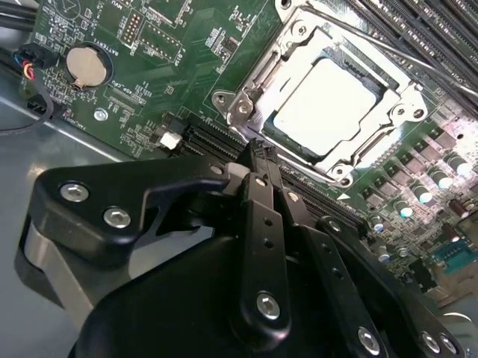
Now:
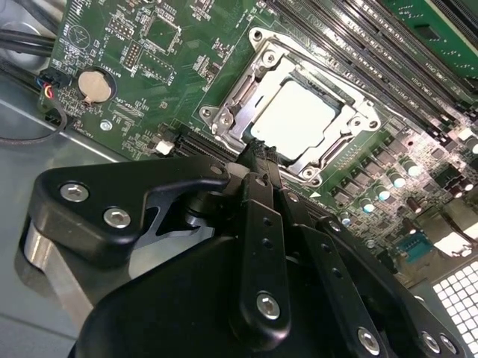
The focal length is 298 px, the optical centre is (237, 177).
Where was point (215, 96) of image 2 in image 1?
[231, 79]
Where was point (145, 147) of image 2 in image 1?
[147, 141]
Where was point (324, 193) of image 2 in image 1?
[354, 195]
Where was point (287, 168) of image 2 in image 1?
[313, 165]
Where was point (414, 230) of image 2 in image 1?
[457, 238]
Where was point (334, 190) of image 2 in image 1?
[366, 191]
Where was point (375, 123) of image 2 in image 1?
[420, 112]
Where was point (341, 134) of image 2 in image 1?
[380, 125]
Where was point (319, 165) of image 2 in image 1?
[351, 163]
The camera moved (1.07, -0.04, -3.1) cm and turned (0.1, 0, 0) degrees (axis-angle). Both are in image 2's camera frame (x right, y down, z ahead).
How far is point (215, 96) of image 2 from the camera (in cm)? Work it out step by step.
Same point in image 1: (231, 79)
Lens distortion: small
Without the rotation = (231, 79) rotated by (-0.1, 0, 0) degrees = (231, 80)
Shift in x = 231 - 215 = 16 px
Pixels from centre = 231 - 237 = -6 px
Depth = (focal length · move right - pixels from centre · move ahead) / shift = (298 · 1.07 - (-6) · (-3.1)) / 16 = (318.86 - 18.6) / 16 = 300.26 / 16 = 18.8 cm
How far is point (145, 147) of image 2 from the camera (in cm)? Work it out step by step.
Same point in image 1: (147, 141)
Lens distortion: small
Without the rotation = (147, 141) rotated by (-0.1, 0, 0) degrees = (147, 142)
Shift in y = 142 - 147 = -5 px, too small to triangulate
Depth ≈ 20.8 cm
